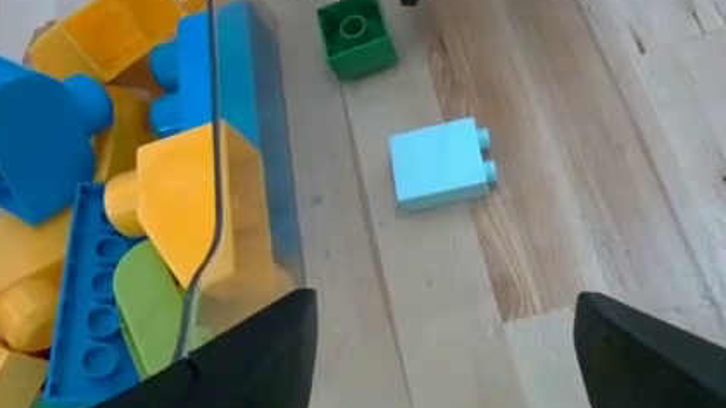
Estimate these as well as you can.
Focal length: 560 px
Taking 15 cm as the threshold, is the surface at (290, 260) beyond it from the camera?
yes

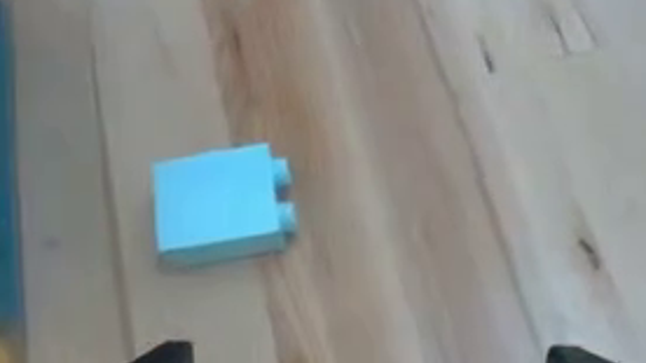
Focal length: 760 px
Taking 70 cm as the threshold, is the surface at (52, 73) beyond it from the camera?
no

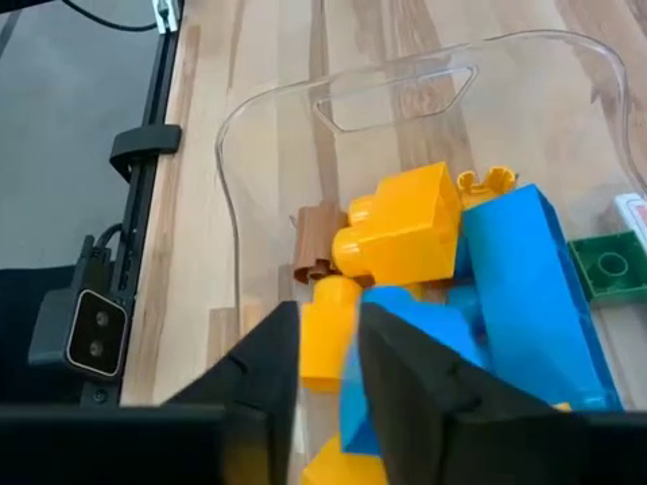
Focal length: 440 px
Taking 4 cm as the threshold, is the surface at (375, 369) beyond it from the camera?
yes

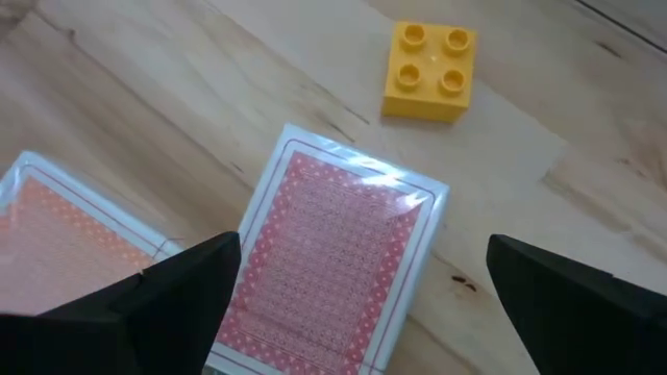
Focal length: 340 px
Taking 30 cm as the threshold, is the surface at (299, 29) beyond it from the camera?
no

